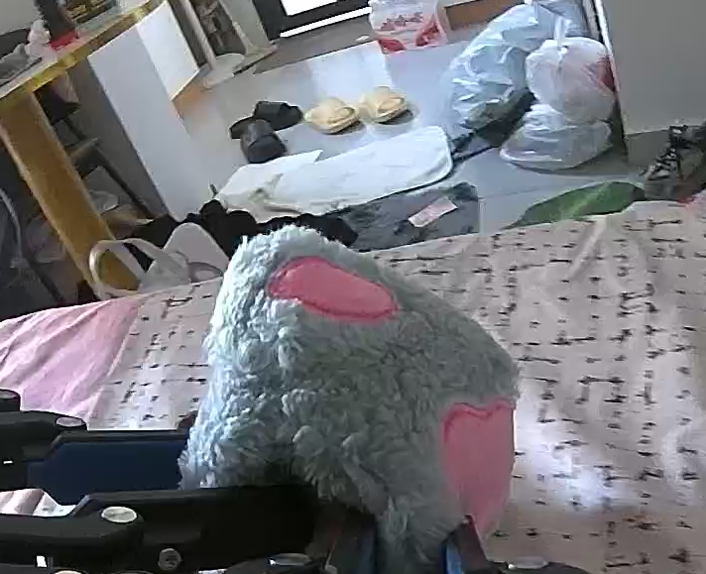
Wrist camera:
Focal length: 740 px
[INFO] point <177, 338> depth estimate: 68.2 centimeters
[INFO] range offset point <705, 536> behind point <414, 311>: 18.1 centimeters
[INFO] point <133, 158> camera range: 178.9 centimeters
